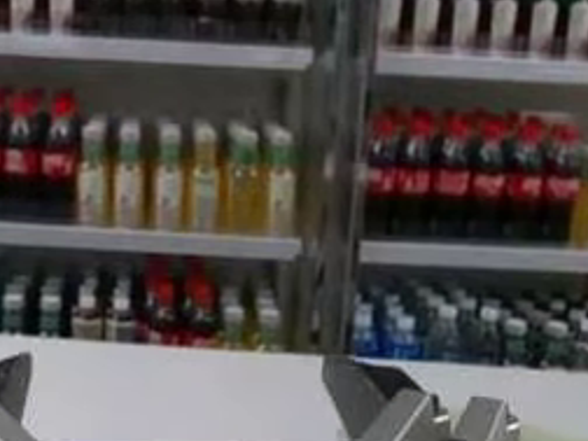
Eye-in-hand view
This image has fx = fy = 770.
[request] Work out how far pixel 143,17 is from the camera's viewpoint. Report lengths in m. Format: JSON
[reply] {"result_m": 1.454}
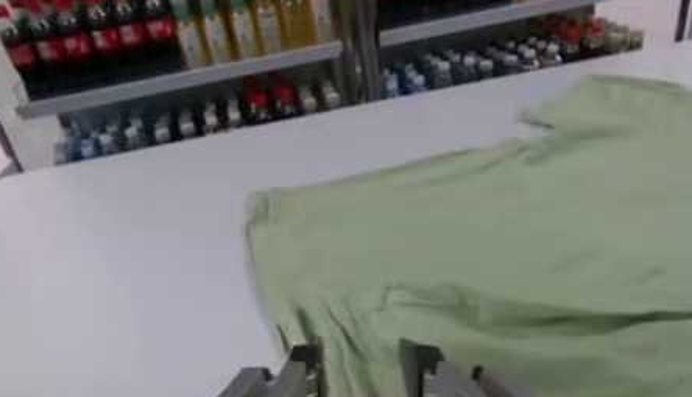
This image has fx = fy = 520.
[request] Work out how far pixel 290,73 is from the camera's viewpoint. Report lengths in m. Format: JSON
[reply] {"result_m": 1.695}
